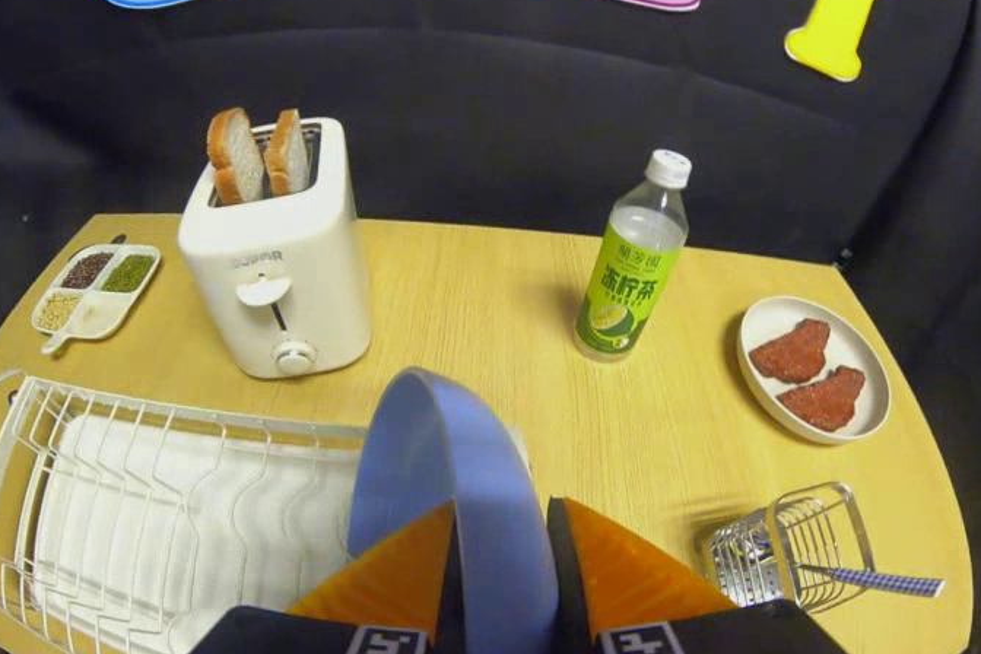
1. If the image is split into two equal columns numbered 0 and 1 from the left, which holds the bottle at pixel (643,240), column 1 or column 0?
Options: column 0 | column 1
column 1
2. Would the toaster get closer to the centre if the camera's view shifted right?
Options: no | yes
no
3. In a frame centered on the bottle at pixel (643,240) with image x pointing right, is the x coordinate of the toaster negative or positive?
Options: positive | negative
negative
